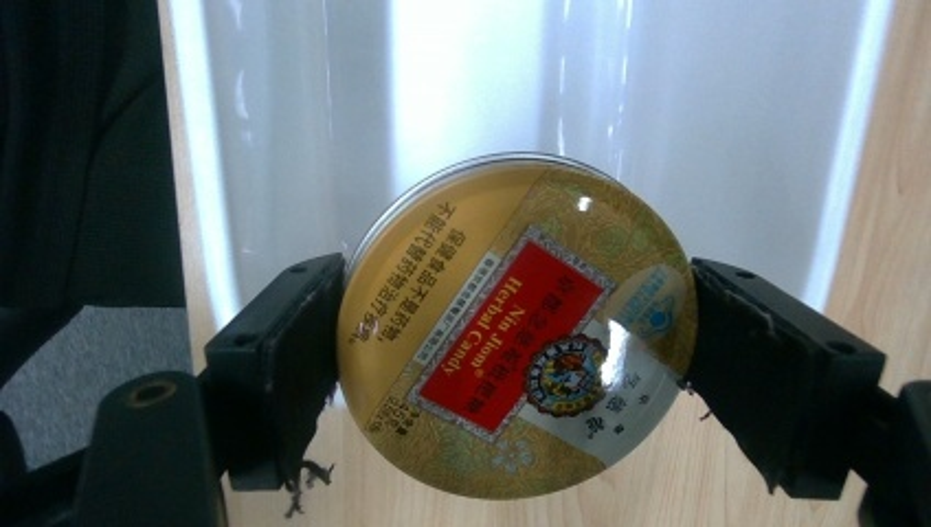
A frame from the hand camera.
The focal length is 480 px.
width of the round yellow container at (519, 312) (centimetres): 6.6
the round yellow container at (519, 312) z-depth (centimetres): 8.4
